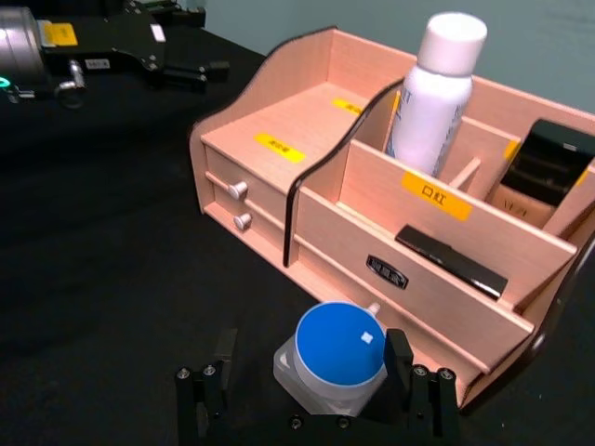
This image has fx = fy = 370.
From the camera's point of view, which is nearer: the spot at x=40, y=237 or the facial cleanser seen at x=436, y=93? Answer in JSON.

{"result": "facial cleanser seen at x=436, y=93"}

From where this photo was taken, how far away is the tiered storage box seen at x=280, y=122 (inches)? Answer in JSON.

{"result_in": 13.1}

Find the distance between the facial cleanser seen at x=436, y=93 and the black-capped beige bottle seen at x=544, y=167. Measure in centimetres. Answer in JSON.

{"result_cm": 8.0}

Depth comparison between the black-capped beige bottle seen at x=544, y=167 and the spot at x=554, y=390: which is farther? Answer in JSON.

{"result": "spot at x=554, y=390"}

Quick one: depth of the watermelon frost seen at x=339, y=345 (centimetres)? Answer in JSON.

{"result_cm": 21.3}

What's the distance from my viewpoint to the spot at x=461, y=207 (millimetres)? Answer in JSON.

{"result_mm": 238}

